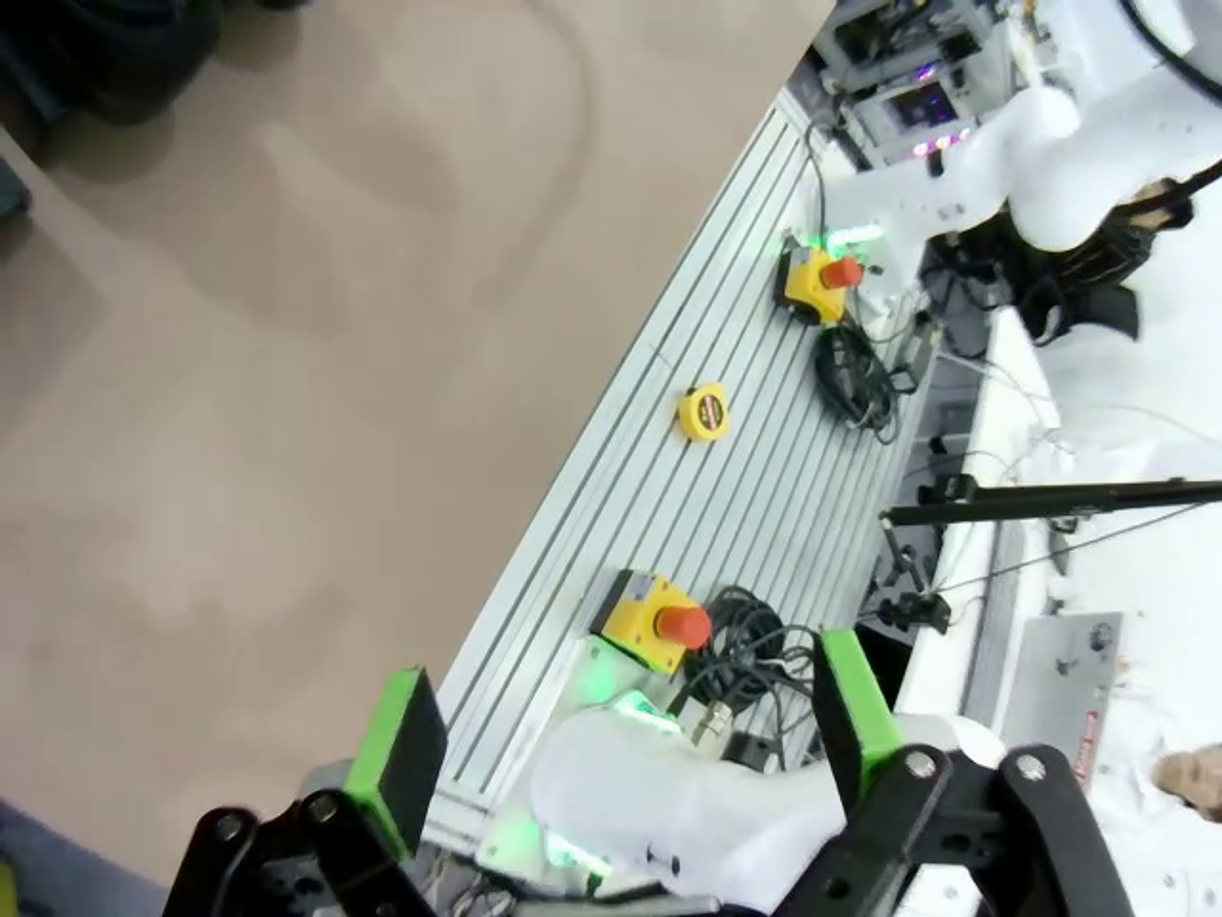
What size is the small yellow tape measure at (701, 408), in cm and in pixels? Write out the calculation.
Real span ≈ 5.9 cm
Edges: (700, 385), (704, 440)
Apparent span = sqrt((704 - 700)^2 + (440 - 385)^2) = 55 px
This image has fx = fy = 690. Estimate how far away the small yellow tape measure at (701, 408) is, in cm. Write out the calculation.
Distance = focal length * real span / apparent span = 690 * 5.9 / 55 = 74.0 cm
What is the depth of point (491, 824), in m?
0.569
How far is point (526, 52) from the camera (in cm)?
47.1
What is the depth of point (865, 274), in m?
0.920
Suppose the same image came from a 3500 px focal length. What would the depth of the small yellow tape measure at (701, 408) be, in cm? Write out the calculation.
Distance = focal length * real span / apparent span = 3500 * 5.9 / 55 = 375.5 cm
